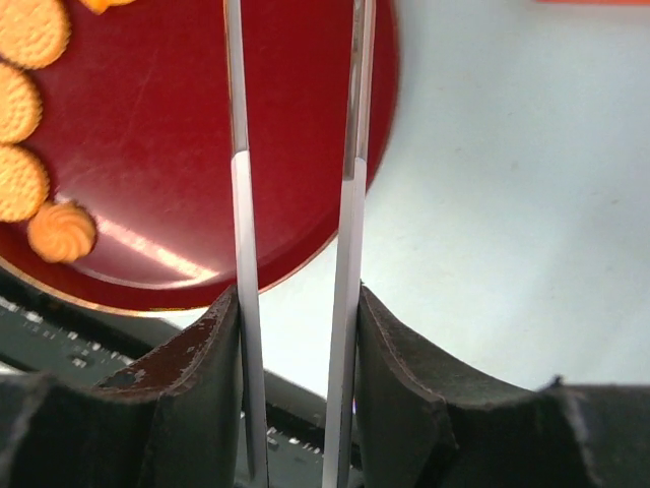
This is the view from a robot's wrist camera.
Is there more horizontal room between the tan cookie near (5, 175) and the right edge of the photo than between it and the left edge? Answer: yes
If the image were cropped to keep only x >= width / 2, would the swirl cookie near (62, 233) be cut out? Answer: yes
